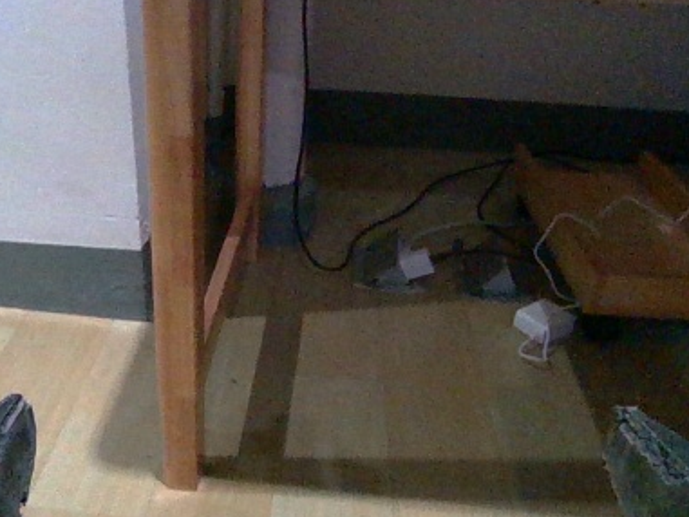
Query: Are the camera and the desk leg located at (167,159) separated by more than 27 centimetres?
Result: yes
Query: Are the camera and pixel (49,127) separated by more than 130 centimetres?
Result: no
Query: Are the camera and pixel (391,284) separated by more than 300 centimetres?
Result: no
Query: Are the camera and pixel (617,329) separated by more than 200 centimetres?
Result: no
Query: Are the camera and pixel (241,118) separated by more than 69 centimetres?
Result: yes
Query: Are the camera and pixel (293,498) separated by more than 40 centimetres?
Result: yes
